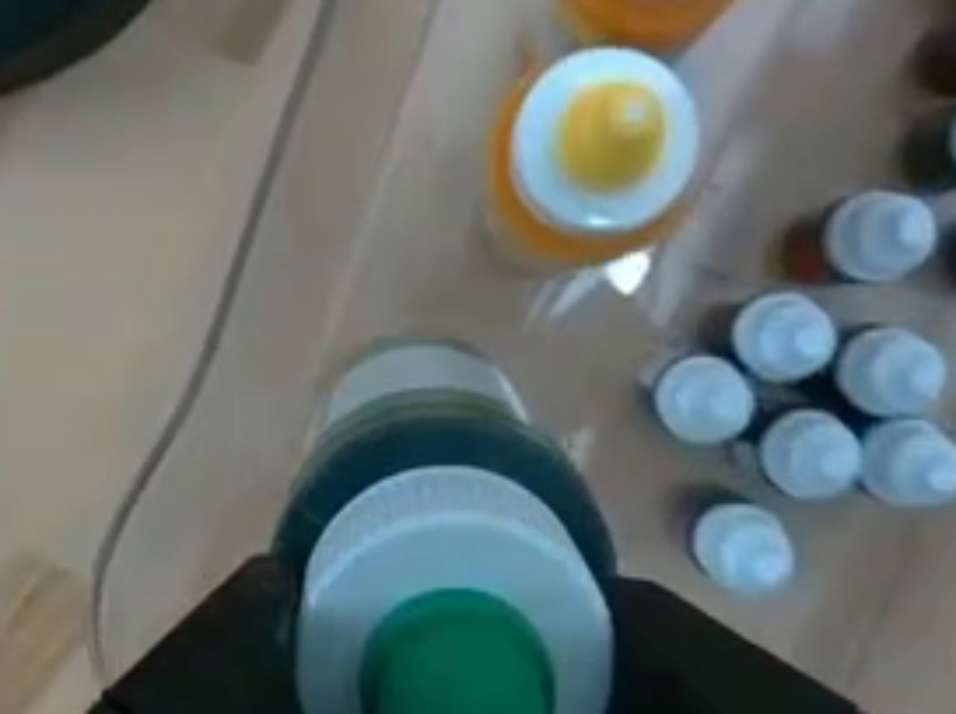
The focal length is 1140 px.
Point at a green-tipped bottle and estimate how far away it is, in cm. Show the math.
Location: (442, 617)
Endpoints: (299, 614), (607, 614)
Apparent size = 607 − 299 = 308 px
True size ≈ 2.5 cm
Distance = focal length × true size ÷ apparent size = 1140 × 2.5 ÷ 308 = 9.3 cm
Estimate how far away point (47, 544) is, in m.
0.281
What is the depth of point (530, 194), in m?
0.169
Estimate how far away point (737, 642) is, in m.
0.088
